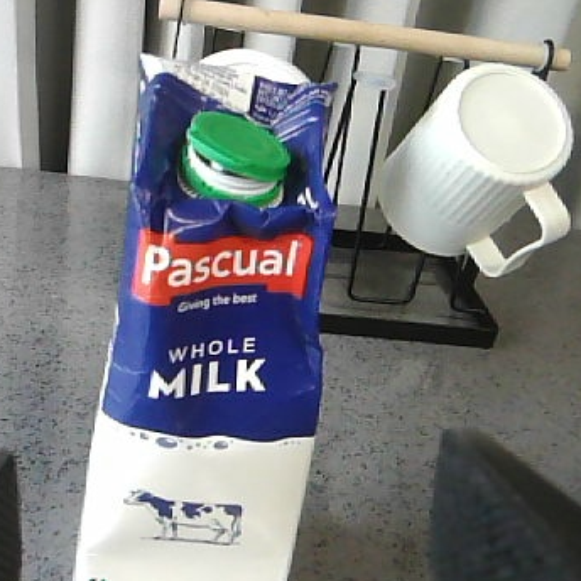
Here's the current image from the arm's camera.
Quick check: width of the cup @ (485, 152), in centimetres?
=> 9.9 centimetres
Guess how far the green cap @ (225, 139) is from the lens. I need it in centimetres.
=> 22.8 centimetres
i need the depth for the cup @ (485, 152)
I need it in centimetres.
=> 43.7 centimetres
